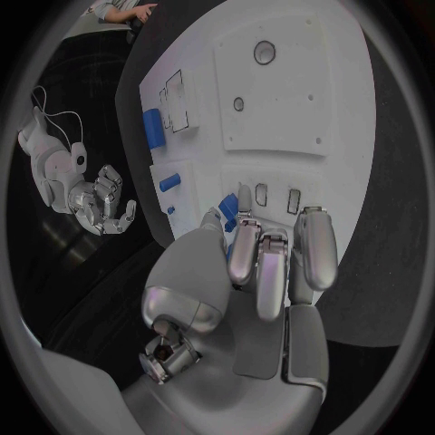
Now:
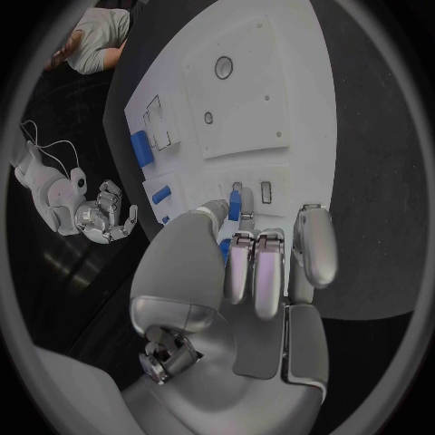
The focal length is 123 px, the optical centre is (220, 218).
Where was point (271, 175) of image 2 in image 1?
[302, 184]
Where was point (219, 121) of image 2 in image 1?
[251, 109]
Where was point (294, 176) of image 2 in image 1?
[326, 190]
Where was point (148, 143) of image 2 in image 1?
[161, 123]
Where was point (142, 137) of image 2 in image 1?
[156, 116]
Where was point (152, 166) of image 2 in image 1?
[163, 150]
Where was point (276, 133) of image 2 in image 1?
[316, 139]
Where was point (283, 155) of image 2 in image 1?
[317, 165]
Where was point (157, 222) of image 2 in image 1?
[161, 211]
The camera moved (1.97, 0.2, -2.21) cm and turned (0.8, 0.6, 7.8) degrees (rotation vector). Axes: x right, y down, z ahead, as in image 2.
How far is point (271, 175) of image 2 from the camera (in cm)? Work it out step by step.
In image 1: (302, 184)
Lens distortion: too large to triangulate
Depth by eye: about 13.0 cm
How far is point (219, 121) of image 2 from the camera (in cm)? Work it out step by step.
In image 1: (251, 109)
Lens distortion: too large to triangulate
Depth by eye: about 13.0 cm
